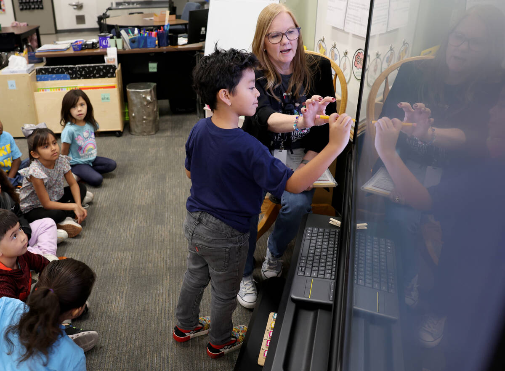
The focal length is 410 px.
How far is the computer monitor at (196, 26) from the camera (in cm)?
446.9
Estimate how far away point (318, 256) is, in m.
1.294
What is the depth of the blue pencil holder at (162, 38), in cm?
450.4
